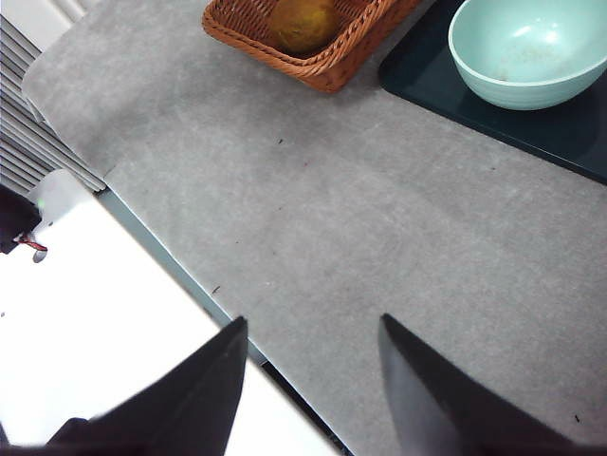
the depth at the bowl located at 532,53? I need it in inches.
14.4 in

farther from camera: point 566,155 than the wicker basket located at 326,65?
No

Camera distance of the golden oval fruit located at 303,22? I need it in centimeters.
42.5 cm

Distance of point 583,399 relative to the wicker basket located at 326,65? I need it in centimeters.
30.5 cm

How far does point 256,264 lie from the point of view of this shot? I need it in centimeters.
37.0 cm

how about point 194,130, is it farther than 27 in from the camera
No

